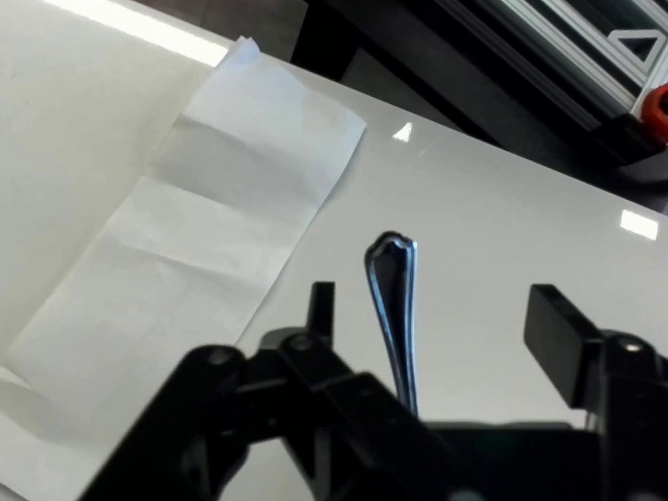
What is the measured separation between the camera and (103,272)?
0.234 m

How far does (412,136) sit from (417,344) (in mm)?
116

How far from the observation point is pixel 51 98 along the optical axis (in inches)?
9.57

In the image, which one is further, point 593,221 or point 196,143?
point 593,221

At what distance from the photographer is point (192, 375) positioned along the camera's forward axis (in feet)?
0.354

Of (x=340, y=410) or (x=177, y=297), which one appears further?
(x=177, y=297)

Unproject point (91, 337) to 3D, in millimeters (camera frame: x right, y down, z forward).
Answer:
(-108, 39, 228)

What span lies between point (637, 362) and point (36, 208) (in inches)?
9.45

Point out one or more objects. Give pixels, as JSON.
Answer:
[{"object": "spoon handle", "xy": [399, 312]}]

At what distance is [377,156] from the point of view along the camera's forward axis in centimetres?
28.0

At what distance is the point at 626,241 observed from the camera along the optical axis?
0.312 m

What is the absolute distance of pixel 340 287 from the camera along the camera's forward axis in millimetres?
262

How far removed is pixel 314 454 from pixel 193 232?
16.5 centimetres

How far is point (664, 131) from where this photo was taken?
1.114 feet

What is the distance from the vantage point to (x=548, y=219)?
0.987 ft

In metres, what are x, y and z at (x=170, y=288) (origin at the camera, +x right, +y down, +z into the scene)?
(-0.077, 0.018, 0.239)

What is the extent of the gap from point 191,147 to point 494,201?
0.554 ft

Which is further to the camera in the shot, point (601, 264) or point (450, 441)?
point (601, 264)
